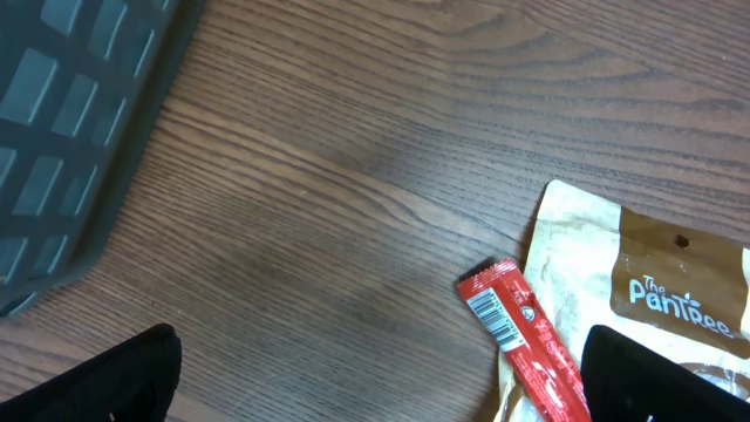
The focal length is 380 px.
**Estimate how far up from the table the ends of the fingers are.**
12.6 cm

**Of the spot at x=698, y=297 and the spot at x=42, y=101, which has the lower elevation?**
the spot at x=698, y=297

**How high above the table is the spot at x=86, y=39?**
8.5 cm

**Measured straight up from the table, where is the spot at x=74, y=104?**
7.7 cm

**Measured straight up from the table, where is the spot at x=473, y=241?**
0.0 cm

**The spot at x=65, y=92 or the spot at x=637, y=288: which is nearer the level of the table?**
the spot at x=637, y=288

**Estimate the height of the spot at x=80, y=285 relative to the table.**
0.0 cm

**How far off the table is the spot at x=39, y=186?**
7.6 cm

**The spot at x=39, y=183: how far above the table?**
7.6 cm

